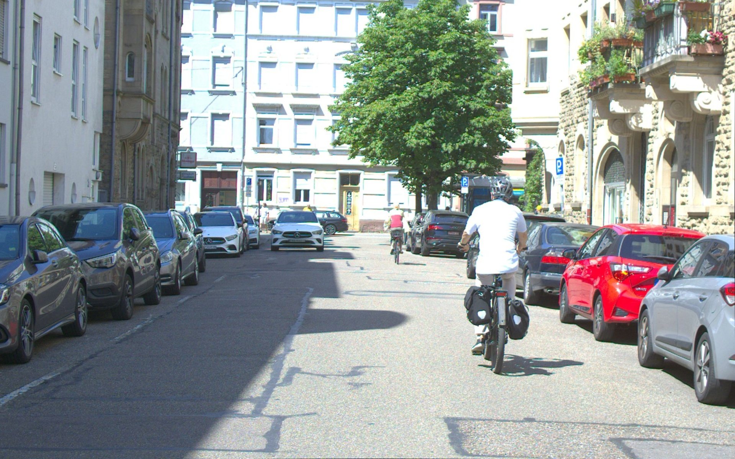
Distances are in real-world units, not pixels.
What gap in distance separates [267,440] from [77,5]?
2976 cm

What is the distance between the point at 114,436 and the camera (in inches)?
342

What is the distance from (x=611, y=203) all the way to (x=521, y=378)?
25875mm

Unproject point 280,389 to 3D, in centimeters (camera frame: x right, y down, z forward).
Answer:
(-71, 138, 1104)

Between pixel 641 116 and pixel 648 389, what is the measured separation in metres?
20.0

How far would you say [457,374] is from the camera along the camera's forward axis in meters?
12.3

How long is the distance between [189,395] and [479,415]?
238cm

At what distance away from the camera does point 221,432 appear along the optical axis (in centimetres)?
890

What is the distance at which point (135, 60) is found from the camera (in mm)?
46457

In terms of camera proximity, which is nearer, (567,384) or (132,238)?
(567,384)

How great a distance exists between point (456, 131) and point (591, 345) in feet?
130

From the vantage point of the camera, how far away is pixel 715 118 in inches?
1072

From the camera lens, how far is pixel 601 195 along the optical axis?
37858mm

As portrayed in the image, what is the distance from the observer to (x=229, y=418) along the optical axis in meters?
9.62

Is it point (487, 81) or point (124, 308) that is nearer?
point (124, 308)

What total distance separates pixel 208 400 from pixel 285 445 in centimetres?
207

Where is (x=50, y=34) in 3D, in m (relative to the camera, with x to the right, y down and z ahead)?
(-8.01, -4.84, 33.45)

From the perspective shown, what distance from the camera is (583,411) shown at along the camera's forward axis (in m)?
10.3

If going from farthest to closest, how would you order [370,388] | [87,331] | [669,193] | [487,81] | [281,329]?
[487,81], [669,193], [281,329], [87,331], [370,388]

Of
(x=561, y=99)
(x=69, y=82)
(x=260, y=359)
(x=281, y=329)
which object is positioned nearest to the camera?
(x=260, y=359)

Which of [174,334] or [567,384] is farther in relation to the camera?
[174,334]

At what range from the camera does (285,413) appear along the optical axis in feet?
32.3

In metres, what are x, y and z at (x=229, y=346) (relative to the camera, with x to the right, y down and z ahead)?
(-1.49, 1.33, 14.40)
